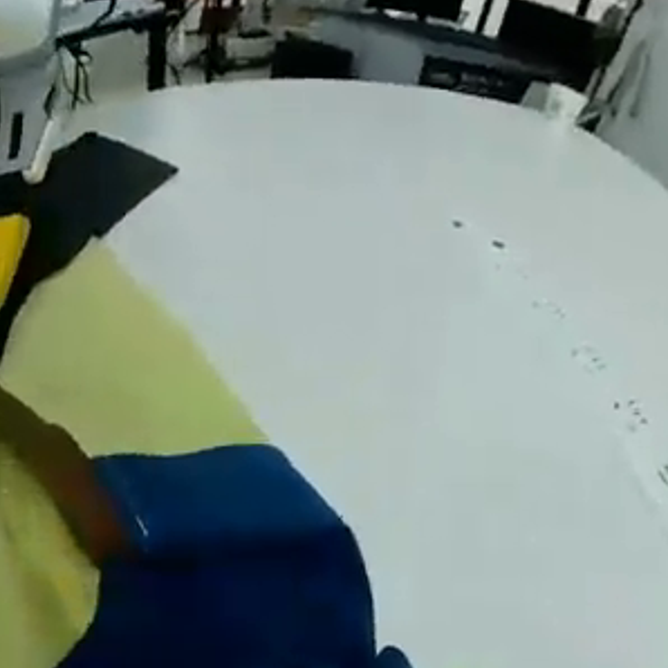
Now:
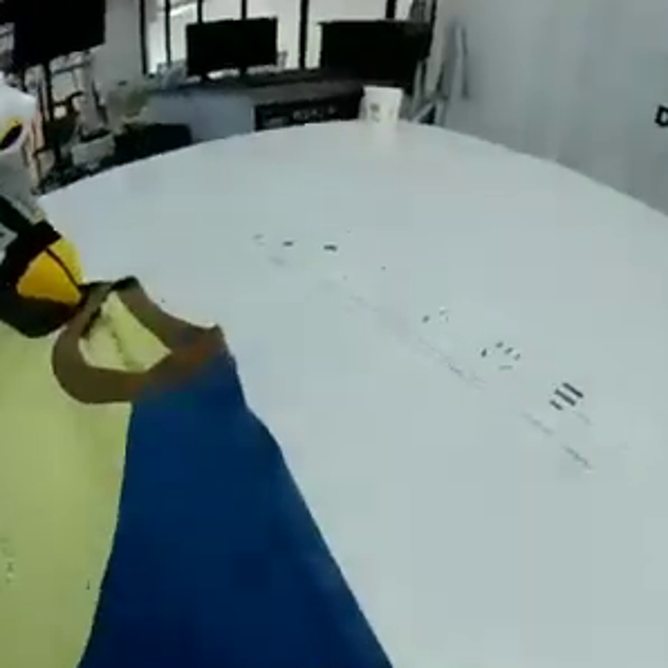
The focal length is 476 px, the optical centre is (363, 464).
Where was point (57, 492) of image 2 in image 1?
[204, 406]
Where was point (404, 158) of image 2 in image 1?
[575, 169]
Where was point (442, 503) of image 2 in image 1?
[554, 532]
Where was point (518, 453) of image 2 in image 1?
[623, 508]
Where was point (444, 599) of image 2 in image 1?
[534, 619]
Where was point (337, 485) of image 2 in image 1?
[472, 486]
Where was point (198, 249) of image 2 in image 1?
[372, 197]
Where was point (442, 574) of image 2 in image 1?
[538, 596]
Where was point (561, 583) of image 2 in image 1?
[623, 635]
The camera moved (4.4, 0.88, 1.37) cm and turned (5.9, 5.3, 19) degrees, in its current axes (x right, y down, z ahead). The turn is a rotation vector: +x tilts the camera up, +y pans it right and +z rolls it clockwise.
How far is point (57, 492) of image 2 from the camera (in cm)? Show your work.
Match in image 1: (204, 406)
Lens distortion: too large to triangulate
Depth by eye ≈ 16.9 cm
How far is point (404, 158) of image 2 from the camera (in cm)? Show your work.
Match in image 1: (575, 169)
Lens distortion: too large to triangulate
Depth by eye ≈ 56.8 cm
